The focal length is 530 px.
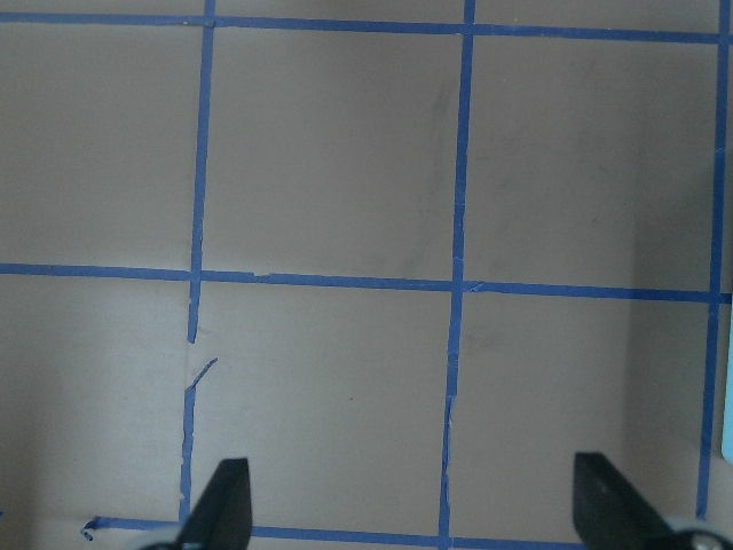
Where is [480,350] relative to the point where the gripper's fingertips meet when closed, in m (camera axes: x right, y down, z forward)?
(0.089, 0.013, 0.334)

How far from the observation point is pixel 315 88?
0.495 m

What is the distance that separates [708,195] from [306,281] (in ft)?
1.251

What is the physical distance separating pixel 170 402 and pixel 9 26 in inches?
15.36

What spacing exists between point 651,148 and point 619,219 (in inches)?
2.83

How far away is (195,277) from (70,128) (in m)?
0.185

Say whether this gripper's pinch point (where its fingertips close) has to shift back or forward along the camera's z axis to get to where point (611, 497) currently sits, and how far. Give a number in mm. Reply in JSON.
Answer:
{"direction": "back", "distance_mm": 37}

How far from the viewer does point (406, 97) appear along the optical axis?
0.493 meters

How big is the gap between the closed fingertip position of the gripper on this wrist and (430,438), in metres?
0.352

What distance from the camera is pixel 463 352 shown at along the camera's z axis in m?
0.494

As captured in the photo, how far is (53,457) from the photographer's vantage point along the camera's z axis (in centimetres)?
50.4

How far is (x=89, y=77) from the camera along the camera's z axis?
49.9 cm

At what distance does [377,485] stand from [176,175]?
347 millimetres

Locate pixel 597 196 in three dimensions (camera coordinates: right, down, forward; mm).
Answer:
(207, -69, 490)

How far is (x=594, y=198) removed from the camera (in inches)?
19.29

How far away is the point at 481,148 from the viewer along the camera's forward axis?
49.2 centimetres

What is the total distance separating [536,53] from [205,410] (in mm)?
456

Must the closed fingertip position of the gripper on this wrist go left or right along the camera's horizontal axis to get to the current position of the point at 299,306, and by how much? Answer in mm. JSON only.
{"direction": "left", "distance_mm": 80}

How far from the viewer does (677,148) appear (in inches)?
19.20

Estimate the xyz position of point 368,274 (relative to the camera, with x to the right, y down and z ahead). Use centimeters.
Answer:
(-0.5, 0.3, 49.6)

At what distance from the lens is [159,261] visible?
0.500 m

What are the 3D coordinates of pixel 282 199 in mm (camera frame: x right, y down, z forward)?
(-85, -67, 497)
